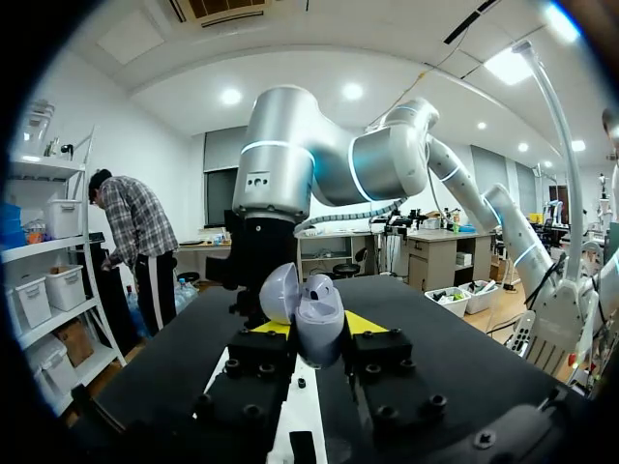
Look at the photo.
Next: depth of the point at (294,404) minus depth of the case @ (317,323).
Roughly 0.1 m.
depth from camera for the point at (230,172)
Maybe 2.9 m.
Please determine how far apart the case @ (317,323) and the point at (294,404) are.
Estimated: 0.2 m.
The point at (408,211) and the point at (470,308): which of them is farther from the lens?
I think the point at (408,211).
Could you estimate how far the point at (352,210) is from the camera?
Depth: 2.9 m.
Calculate the distance from the point at (191,263) to the point at (230,172).
Best guess: 1.6 m.
Work out how far the point at (352,210) is from the point at (408,211).
About 0.9 m.
Distance of the point at (193,227) relative to the point at (470,308)?
3.7 m
